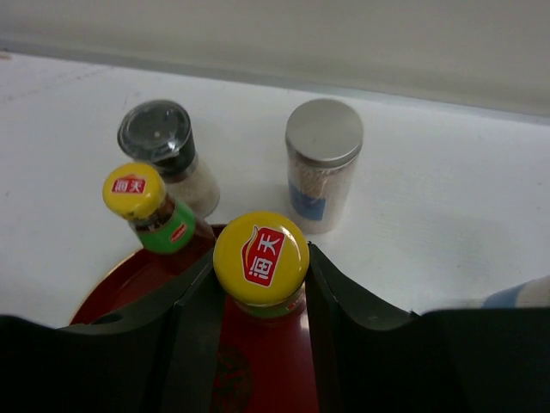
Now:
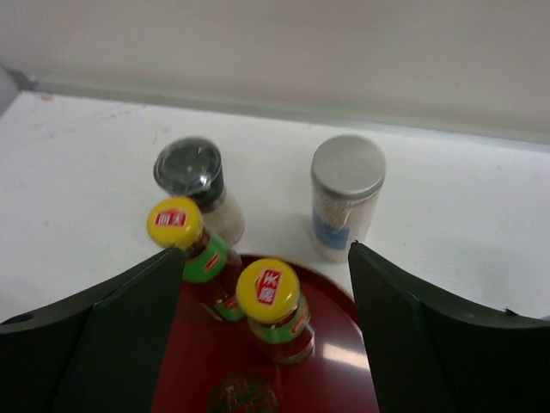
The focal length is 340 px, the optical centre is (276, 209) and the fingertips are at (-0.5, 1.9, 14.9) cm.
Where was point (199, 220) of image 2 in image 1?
[161, 187]
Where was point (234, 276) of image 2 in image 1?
[206, 248]
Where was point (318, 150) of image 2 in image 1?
[292, 114]
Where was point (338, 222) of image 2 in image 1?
[313, 191]
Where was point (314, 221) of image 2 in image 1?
[290, 190]
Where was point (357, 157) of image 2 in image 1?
[332, 123]
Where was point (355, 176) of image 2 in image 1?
[330, 142]
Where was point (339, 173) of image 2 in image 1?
[313, 139]
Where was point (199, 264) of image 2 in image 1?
[164, 234]
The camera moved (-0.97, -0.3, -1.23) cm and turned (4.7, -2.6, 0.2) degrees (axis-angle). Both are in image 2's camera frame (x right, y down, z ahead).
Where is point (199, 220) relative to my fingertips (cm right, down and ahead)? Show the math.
In image 1: (161, 187)
Lens distortion: small
Corrected for the turn = (161, 187) rotated by (-4.7, 2.6, -0.2) degrees = (178, 215)
Parallax in x = 178 - 199 = -21 px
Pixels from centre = 178 - 276 = -98 px
Depth = (focal length · move right - pixels from centre · move ahead) / parallax = (340 · (-0.97) - (-98) · (-1.23)) / (-21) = (-329.8 - 120.54) / (-21) = -450.34 / (-21) = 21.4 cm
Right of the camera = (x - centre x) · depth / focal length = (199 - 276) · 21.4 / 340 = -4.8 cm
Down from the camera = (y - centre y) · depth / focal length = (220 - 209) · 21.4 / 340 = 0.7 cm
From the fingertips = (right, down, depth) - fingertips = (-4.8, 0.7, 21.4) - (-0.5, 1.9, 14.9) = (-4.3, -1.2, 6.5) cm
Between the fingers? no
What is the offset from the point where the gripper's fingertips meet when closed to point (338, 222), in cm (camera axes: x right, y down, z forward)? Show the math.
In image 1: (313, 191)
Lens distortion: small
Corrected for the turn = (313, 191) rotated by (-4.7, 2.6, -0.2) degrees = (329, 219)
Parallax in x = 329 - 338 = -9 px, too small to triangulate
Depth ≈ 29.5 cm
Right of the camera = (x - centre x) · depth / focal length = (338 - 276) · 29.5 / 340 = 5.4 cm
Down from the camera = (y - centre y) · depth / focal length = (222 - 209) · 29.5 / 340 = 1.1 cm
From the fingertips = (right, down, depth) - fingertips = (5.4, 1.1, 29.5) - (-0.5, 1.9, 14.9) = (5.9, -0.8, 14.6) cm
Between the fingers? no
